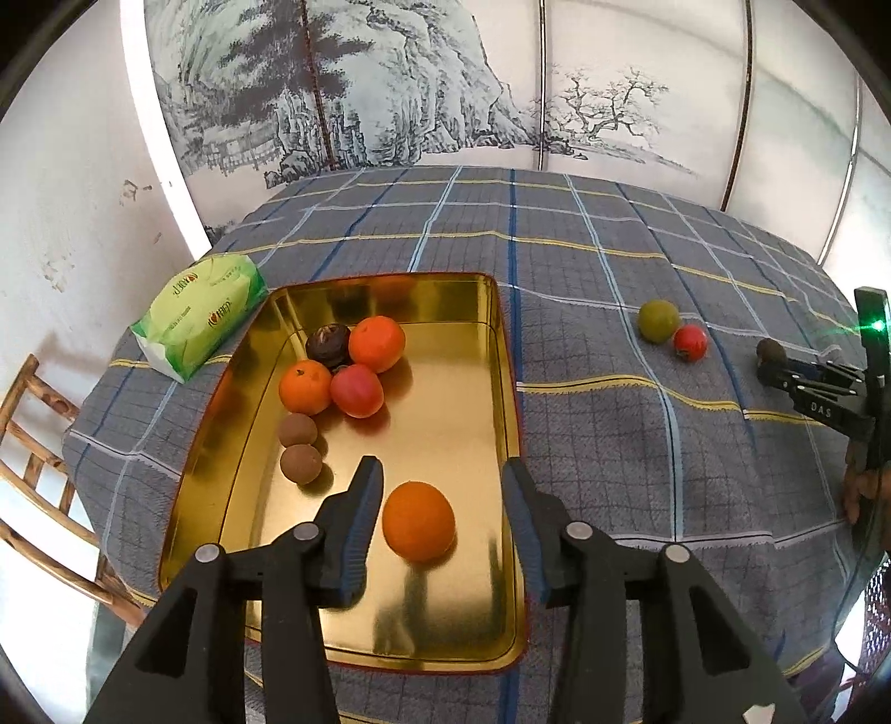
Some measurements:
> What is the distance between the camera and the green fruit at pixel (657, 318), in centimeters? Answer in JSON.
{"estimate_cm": 23.7}
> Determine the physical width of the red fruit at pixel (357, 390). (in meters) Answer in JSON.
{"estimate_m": 0.032}
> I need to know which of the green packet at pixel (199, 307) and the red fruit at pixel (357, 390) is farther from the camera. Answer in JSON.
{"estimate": "green packet"}
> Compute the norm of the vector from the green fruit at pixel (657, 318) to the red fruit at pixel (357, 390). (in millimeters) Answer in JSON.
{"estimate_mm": 236}
